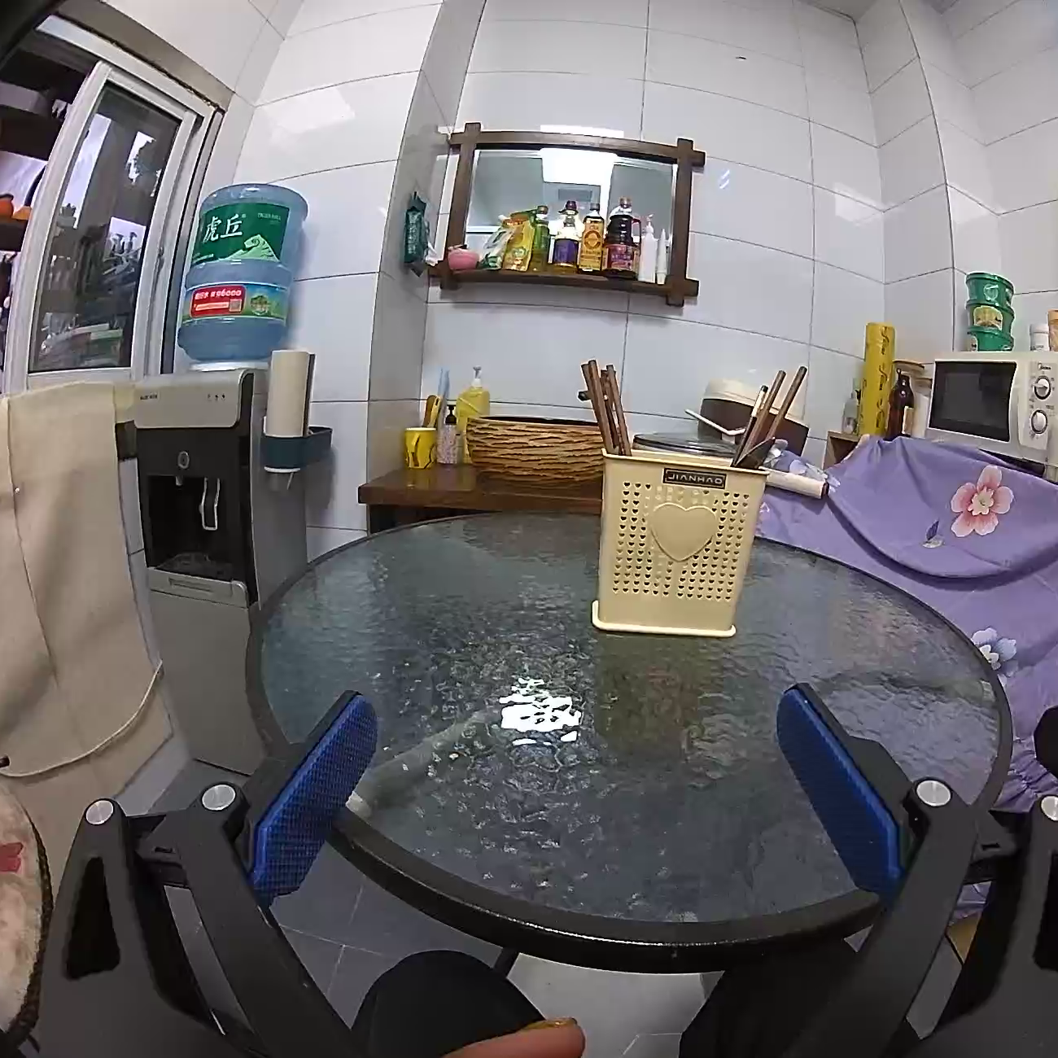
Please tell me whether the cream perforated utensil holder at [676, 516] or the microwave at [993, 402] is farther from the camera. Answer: My answer is the microwave.
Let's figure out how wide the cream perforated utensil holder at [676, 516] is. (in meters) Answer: My estimate is 0.130 m.
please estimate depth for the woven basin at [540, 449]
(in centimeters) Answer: 102.6 cm from the camera.
